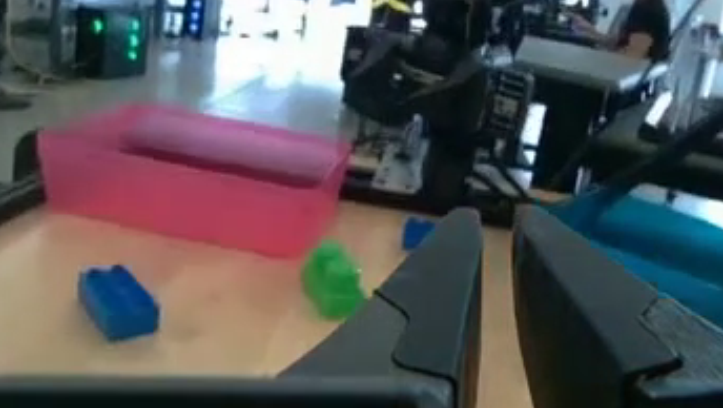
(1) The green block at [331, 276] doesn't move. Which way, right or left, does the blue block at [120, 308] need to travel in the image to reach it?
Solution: right
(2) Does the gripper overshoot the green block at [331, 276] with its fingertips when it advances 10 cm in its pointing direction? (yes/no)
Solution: no
